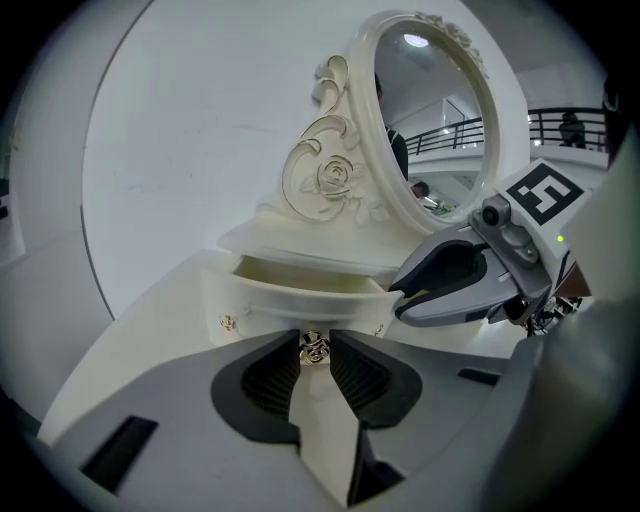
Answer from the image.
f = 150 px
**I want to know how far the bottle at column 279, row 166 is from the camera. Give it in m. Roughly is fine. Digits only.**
Not found.

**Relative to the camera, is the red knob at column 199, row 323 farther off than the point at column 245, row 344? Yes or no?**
Red knob not found.

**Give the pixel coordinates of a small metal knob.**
column 313, row 347

